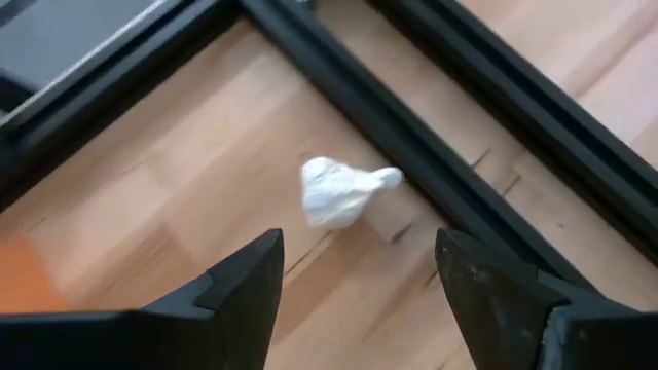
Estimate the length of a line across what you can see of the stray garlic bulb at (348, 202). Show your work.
True span ~ 2.6 cm
Endpoints: (345, 226), (353, 167)
Span in the image = sqrt((353 - 345)**2 + (226 - 167)**2) = 60 px
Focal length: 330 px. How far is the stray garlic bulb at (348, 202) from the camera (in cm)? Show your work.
Depth = focal length * true span / span in the image = 330 * 2.6 / 60 = 14.3 cm
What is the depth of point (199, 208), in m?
0.165
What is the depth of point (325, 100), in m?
0.172
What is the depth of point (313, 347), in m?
0.151
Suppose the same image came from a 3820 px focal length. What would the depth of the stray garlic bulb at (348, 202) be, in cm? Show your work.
Depth = focal length * true span / span in the image = 3820 * 2.6 / 60 = 165.5 cm
